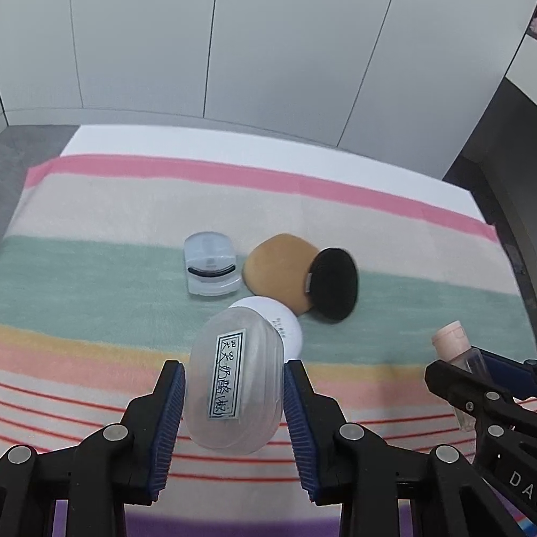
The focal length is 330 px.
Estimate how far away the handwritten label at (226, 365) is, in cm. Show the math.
Physical span ≈ 3.3 cm
Opposite edges: (222, 419), (229, 332)
Span in pixels = sqrt((229 - 222)^2 + (419 - 332)^2) = 87 px
Distance = focal length * physical span / span in pixels = 330 * 3.3 / 87 = 12.5 cm
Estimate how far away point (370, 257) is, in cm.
27.6
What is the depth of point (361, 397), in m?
0.209
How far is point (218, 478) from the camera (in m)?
0.173
